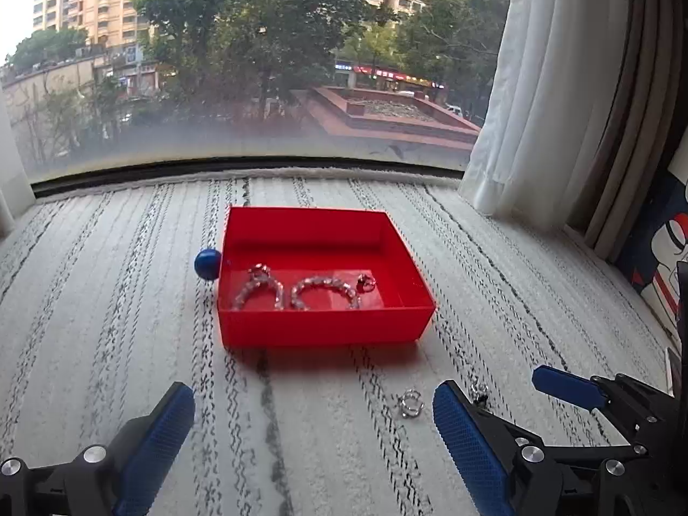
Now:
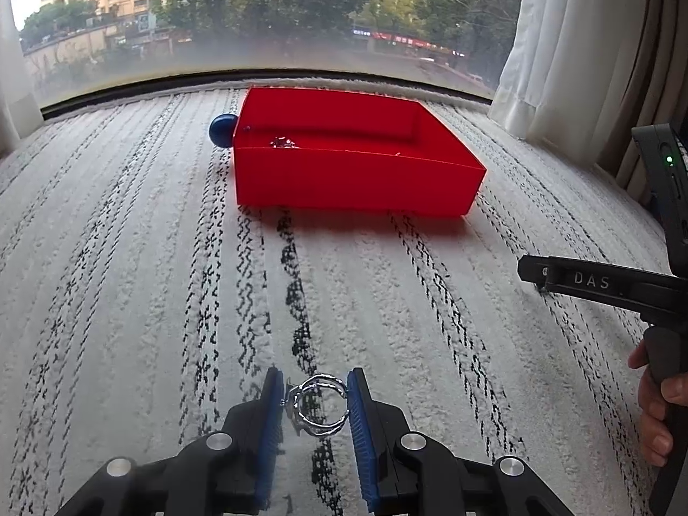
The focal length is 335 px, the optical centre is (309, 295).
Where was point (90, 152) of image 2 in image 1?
[85, 258]
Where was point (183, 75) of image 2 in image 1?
[166, 162]
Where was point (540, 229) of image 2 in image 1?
[490, 336]
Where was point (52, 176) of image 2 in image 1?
[53, 283]
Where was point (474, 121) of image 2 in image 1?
[443, 202]
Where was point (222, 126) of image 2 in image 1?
[206, 262]
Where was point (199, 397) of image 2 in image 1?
[210, 512]
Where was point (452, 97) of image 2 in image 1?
[423, 175]
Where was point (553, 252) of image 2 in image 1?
[498, 359]
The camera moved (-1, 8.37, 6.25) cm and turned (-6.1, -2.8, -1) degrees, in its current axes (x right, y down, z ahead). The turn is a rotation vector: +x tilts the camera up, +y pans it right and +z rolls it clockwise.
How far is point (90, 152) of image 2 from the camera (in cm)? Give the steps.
Match in image 1: (85, 258)
Lens distortion: too large to triangulate
Depth by eye ≈ 32.5 cm
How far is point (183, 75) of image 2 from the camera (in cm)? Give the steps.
Match in image 1: (166, 162)
Lens distortion: too large to triangulate
Depth by eye ≈ 47.9 cm
